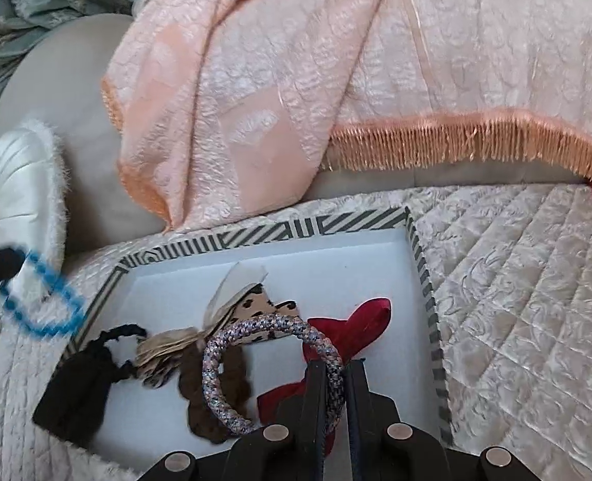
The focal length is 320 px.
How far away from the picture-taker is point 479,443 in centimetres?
12.5

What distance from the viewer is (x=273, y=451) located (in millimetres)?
63

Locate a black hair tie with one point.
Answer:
[79, 388]

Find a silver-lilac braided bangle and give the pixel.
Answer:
[223,382]

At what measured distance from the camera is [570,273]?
190mm

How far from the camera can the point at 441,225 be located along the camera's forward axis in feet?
0.94

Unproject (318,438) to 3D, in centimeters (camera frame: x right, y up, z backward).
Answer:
(0.5, -5.0, -7.0)

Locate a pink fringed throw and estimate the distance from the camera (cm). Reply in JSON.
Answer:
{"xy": [377, 79], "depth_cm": 29.0}

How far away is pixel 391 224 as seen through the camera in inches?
10.54

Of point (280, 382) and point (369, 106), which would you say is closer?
point (280, 382)

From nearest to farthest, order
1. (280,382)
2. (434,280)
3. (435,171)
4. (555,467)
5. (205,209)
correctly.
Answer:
(555,467), (280,382), (434,280), (435,171), (205,209)

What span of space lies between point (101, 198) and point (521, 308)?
63.8 centimetres

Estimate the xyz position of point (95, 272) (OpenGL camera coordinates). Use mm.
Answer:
(-335, -40, -450)

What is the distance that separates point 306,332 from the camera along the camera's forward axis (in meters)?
0.12

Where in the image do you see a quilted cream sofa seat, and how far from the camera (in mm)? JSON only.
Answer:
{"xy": [557, 336], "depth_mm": 155}

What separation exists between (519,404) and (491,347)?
0.149 ft

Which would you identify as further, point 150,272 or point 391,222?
point 150,272

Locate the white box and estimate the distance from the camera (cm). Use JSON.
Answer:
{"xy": [367, 259], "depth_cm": 26.9}

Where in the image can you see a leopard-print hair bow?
[244,310]

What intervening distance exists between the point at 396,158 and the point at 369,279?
0.15m

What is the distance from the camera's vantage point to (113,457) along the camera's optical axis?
17.4 centimetres

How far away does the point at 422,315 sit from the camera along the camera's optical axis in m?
0.20

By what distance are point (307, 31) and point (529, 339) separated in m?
0.35
